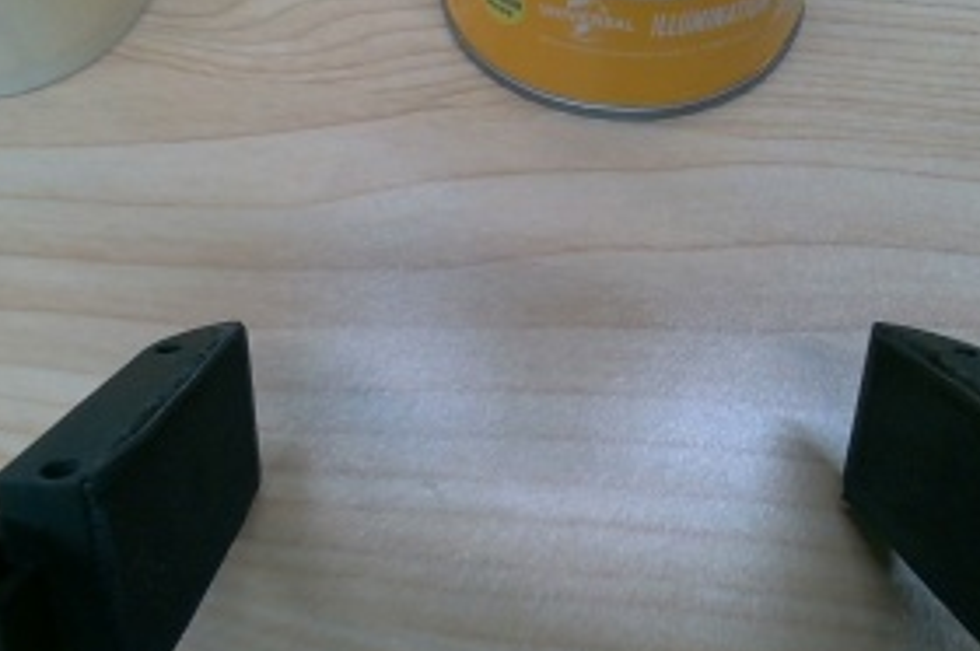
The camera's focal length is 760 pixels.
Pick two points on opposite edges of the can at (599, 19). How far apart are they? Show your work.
Actual size ≈ 6.0 cm
Edge pixels: (449, 19), (799, 19)
Apparent size = 799 - 449 = 350 px
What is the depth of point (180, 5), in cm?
14.8
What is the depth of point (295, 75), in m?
0.139
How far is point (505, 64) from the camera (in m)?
0.132
